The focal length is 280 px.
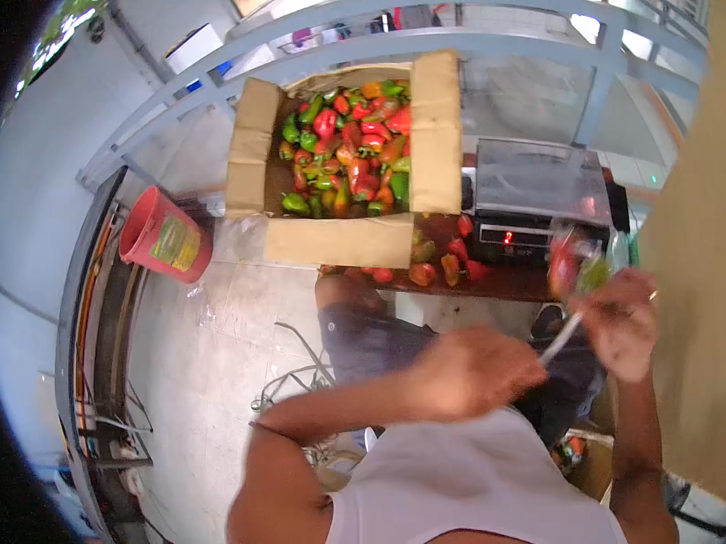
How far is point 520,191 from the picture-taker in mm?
544

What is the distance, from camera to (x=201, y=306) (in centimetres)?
155.6

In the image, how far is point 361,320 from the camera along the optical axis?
0.59 m

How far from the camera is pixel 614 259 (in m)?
0.43

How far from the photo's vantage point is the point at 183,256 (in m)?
1.49

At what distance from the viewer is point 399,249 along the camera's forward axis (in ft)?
1.46

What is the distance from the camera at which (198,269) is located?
1.65 meters

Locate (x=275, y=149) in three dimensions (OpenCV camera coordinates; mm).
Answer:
(-209, -273, 572)

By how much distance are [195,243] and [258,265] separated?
1.686 feet

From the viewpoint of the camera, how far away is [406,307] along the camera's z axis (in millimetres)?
1092

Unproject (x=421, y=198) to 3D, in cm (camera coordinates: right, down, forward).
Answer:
(9.2, -11.7, 42.8)

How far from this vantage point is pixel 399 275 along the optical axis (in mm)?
679

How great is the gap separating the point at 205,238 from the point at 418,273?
1529mm

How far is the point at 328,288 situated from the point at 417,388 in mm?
449

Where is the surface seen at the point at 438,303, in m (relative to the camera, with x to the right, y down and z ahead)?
(0.297, 0.128, 1.078)

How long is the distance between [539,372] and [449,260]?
45.3cm
